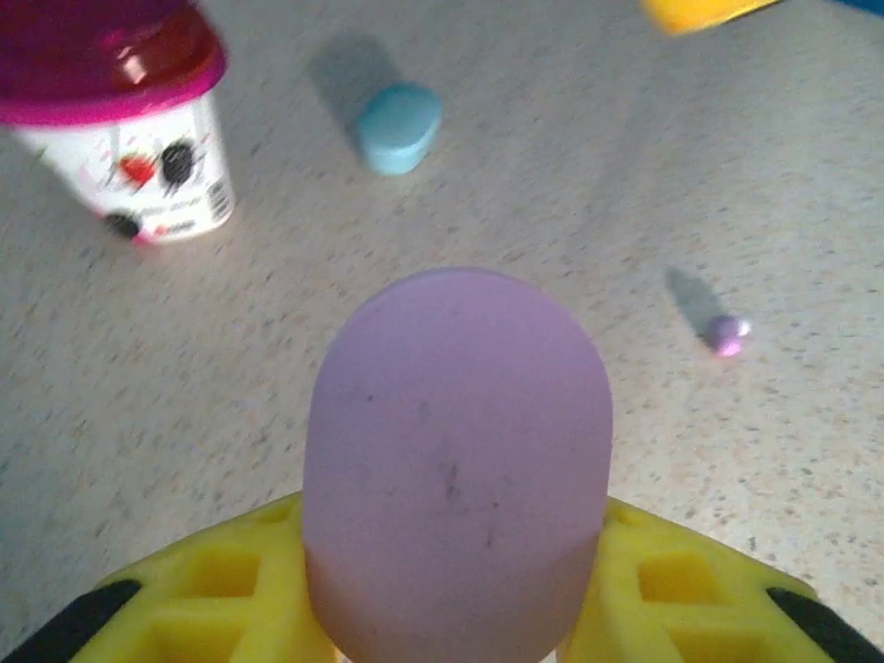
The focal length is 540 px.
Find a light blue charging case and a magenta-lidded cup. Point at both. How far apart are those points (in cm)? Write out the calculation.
Light blue charging case: at (397, 127), depth ~ 30.1 cm
Magenta-lidded cup: at (108, 82), depth ~ 19.2 cm
Difference in the image plane ~ 9.8 cm
Depth difference = 30.1 - 19.2 = 10.9 cm
Total distance = sqrt(difference in the image plane**2 + depth difference**2) = sqrt(9.8**2 + 10.9**2) = 14.7 cm
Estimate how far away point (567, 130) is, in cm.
34.9
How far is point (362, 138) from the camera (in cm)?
30.0
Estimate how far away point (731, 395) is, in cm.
26.7
